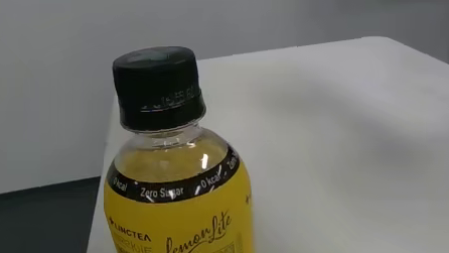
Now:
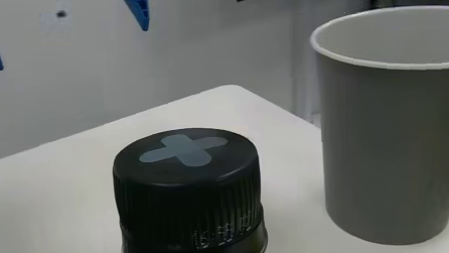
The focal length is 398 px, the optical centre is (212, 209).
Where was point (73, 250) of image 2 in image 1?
hidden
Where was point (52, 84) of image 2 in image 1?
[199, 32]
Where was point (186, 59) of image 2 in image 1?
[334, 31]
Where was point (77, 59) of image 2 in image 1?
[226, 12]
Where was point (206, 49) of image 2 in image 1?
[358, 23]
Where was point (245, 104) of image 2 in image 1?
[393, 51]
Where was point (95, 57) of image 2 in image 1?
[244, 13]
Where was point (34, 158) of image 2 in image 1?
hidden
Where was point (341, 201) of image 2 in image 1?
out of view
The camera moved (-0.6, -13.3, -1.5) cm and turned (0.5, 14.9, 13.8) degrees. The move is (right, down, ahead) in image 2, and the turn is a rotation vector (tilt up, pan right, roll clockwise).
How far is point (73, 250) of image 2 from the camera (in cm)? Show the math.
Same point in image 1: hidden, so can't triangulate
Depth ≈ 54.9 cm
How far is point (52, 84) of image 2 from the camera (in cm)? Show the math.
Same point in image 1: (199, 32)
Lens distortion: small
With the camera's turn undone = (199, 32) rotated by (-0.5, -14.9, -13.8) degrees = (48, 48)
Parallax in y = 48 - 84 = -36 px
Pixels from centre = 48 - 209 = -161 px
Depth = (focal length * move down - pixels from centre * move ahead) / parallax = (398 * (-13.3) - (-161) * (-1.5)) / (-36) = (-5293.4 - 241.5) / (-36) = -5534.9 / (-36) = 153.7 cm
